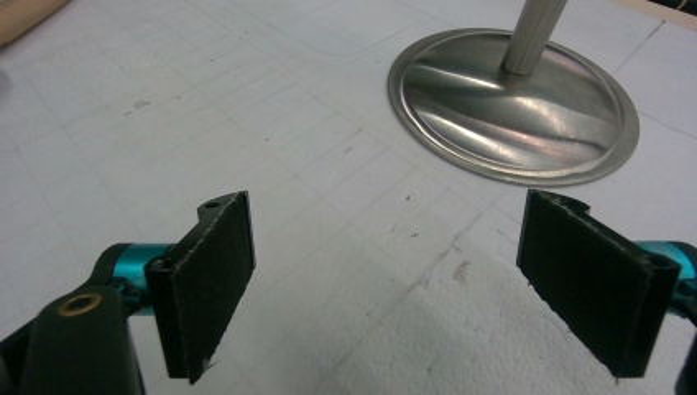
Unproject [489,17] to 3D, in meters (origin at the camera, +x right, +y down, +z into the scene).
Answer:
(0.110, -0.140, 0.277)

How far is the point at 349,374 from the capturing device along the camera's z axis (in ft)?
0.402

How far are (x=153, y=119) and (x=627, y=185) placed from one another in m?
0.254

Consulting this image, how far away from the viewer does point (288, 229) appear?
0.158 m

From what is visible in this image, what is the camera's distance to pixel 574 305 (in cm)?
8.1

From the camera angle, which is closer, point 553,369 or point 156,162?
point 553,369

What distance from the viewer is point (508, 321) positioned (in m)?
0.134

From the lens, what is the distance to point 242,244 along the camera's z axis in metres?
0.093

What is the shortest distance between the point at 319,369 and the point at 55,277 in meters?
0.113

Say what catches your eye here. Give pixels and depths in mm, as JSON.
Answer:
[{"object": "metal stand", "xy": [515, 106], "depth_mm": 202}]

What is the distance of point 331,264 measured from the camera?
0.486 feet

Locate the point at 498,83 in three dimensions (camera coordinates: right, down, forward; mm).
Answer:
(90, -68, 213)

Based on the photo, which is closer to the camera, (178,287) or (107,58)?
(178,287)

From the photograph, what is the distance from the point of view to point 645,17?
28.0 cm

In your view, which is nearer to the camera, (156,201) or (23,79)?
(156,201)

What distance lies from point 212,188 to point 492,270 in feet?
0.431

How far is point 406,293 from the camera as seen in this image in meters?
0.141

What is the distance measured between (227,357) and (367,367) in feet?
0.161
